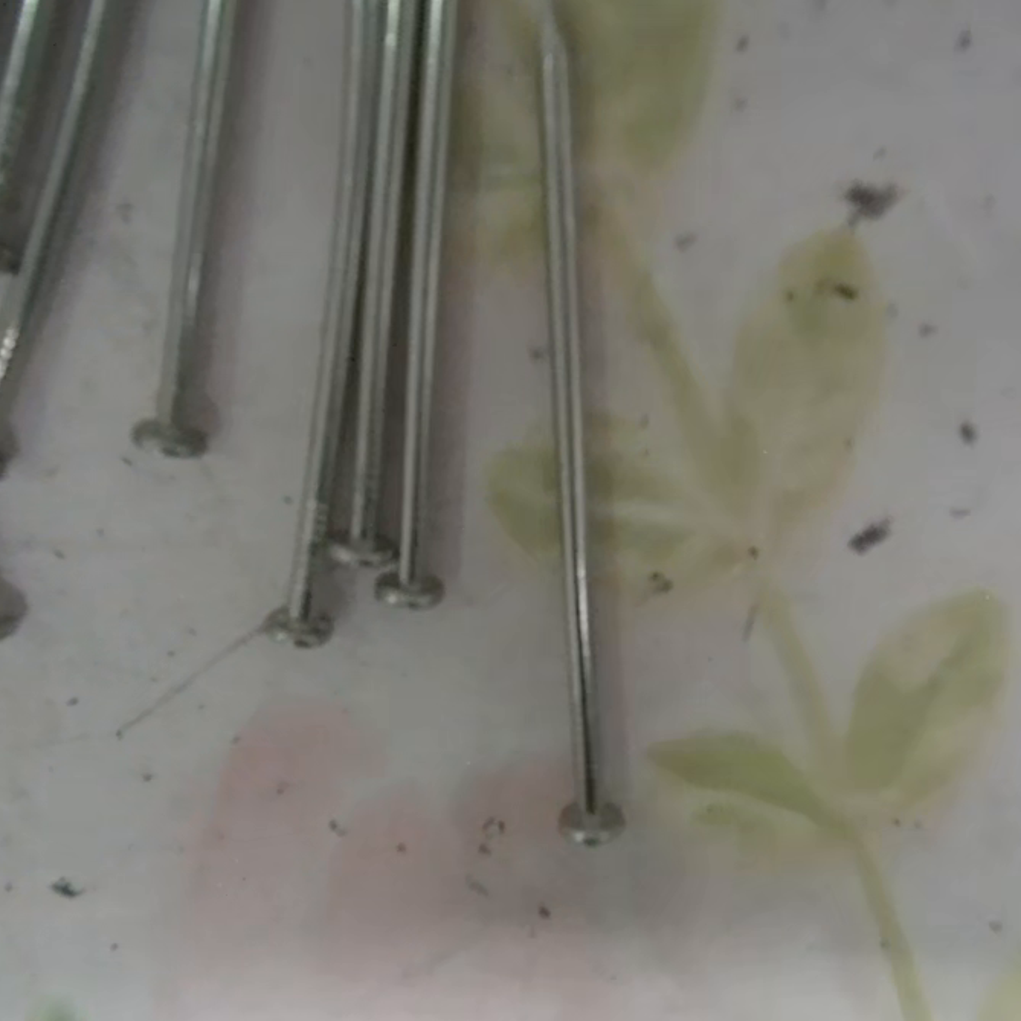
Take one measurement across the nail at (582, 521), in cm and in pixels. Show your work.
Real size ~ 7.3 cm
Endpoints: (570, 62), (592, 845)
Size in the image = sqrt((592 - 570)**2 + (845 - 62)**2) = 783 px
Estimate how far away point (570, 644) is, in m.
0.107
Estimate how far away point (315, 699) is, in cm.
11.2
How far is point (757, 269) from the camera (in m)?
0.093
